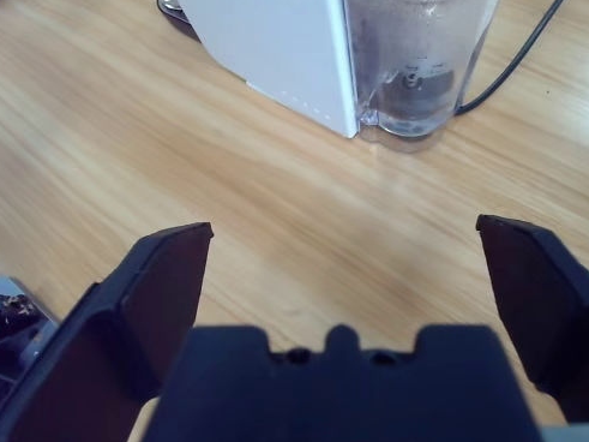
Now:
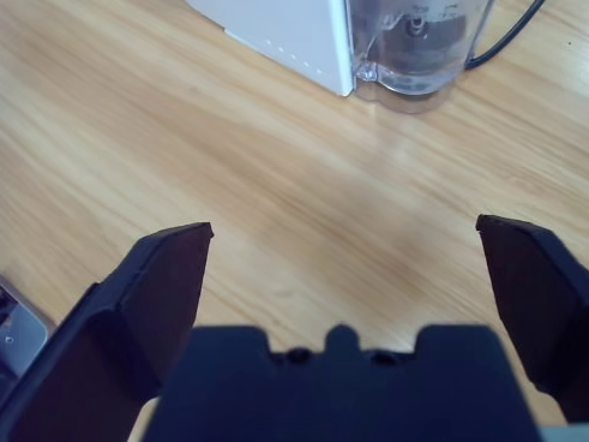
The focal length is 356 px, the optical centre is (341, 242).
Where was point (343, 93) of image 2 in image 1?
[349, 135]
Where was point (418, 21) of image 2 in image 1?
[412, 75]
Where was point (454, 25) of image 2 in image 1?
[442, 79]
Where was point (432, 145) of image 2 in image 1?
[428, 180]
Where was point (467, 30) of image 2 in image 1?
[455, 82]
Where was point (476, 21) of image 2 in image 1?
[462, 75]
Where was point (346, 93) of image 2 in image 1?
[351, 135]
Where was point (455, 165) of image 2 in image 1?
[448, 197]
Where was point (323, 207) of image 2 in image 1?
[330, 233]
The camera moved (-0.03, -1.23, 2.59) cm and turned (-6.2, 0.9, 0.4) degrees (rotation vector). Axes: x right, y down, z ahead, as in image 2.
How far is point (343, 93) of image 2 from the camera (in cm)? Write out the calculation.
In image 1: (349, 135)
Lens distortion: small
With the camera's turn undone = (349, 135) rotated by (6.2, -0.9, -0.4) degrees = (343, 91)
Disparity in y = 91 - 93 = -2 px, too small to triangulate
Estimated depth ~ 27.2 cm
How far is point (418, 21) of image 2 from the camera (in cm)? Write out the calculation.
In image 1: (412, 75)
Lens distortion: small
With the camera's turn undone = (412, 75) rotated by (6.2, -0.9, -0.4) degrees = (409, 25)
Disparity in x = 409 - 418 = -9 px, too small to triangulate
Estimated depth ~ 18.7 cm
